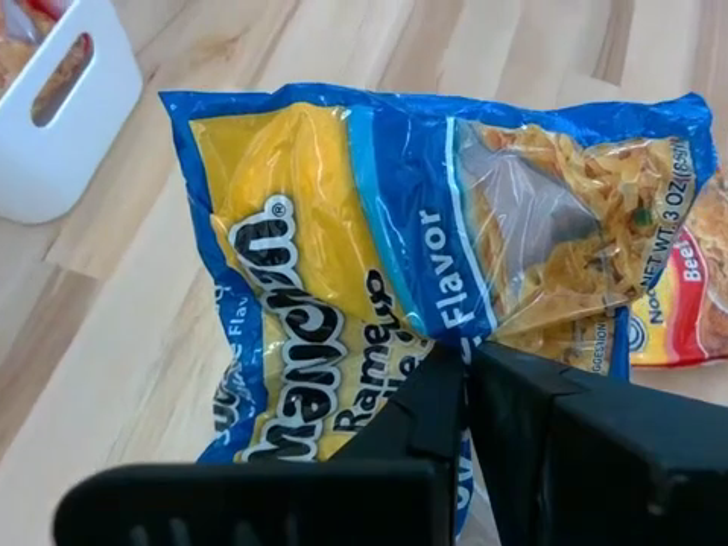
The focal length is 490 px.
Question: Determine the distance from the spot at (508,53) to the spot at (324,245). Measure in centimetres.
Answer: Approx. 32.7 centimetres.

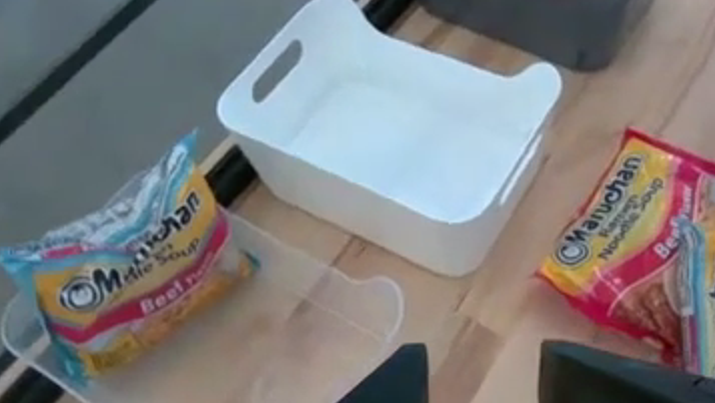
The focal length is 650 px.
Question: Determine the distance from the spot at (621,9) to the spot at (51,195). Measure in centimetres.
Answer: Approx. 149.2 centimetres.

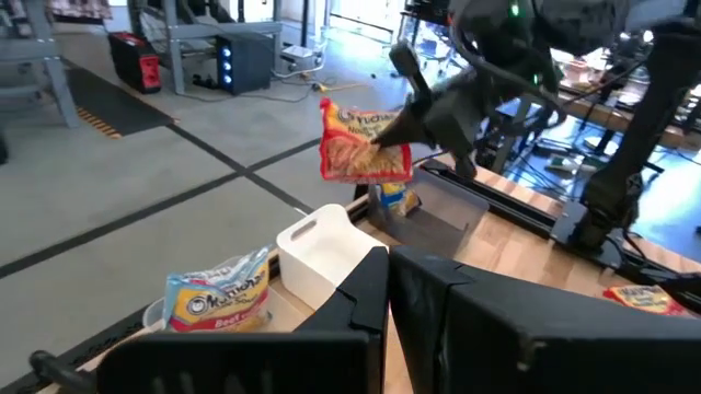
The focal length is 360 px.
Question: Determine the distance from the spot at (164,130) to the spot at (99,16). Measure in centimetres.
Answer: Approx. 292.0 centimetres.

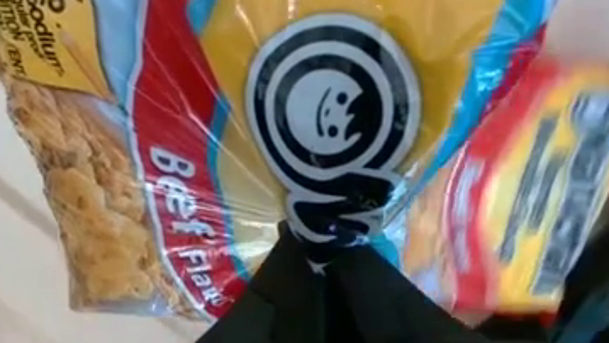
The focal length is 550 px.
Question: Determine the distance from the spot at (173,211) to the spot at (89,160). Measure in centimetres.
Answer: Approx. 2.1 centimetres.

